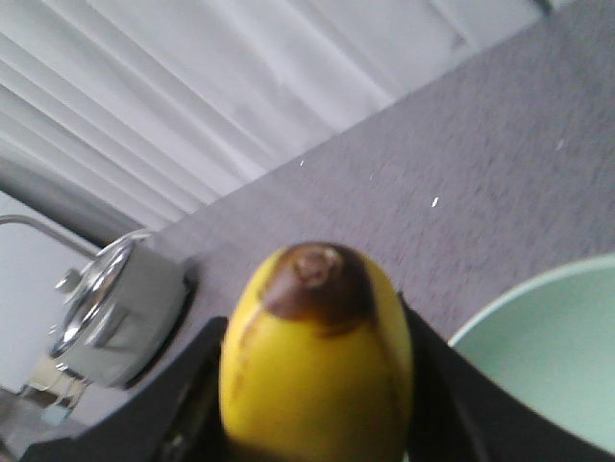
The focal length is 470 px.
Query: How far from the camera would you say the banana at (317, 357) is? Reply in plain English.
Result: In this image, the depth of the banana at (317, 357) is roughly 7.2 centimeters.
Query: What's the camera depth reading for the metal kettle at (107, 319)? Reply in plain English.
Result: The distance between the lens and the metal kettle at (107, 319) is 76.4 centimeters.
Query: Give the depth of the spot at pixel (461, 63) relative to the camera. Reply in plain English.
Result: The estimated depth of the spot at pixel (461, 63) from the camera is 61.1 centimeters.
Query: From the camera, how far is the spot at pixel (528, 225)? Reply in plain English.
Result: Seen from the camera, the spot at pixel (528, 225) lies at a depth of 38.5 centimeters.
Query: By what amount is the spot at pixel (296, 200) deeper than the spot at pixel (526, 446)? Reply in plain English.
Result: The front-to-back separation from the spot at pixel (526, 446) back to the spot at pixel (296, 200) is 70.8 centimeters.
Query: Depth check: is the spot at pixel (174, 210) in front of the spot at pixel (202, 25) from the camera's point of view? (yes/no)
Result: No
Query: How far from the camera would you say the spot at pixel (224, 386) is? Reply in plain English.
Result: In camera coordinates, the spot at pixel (224, 386) has a depth of 7.9 centimeters.
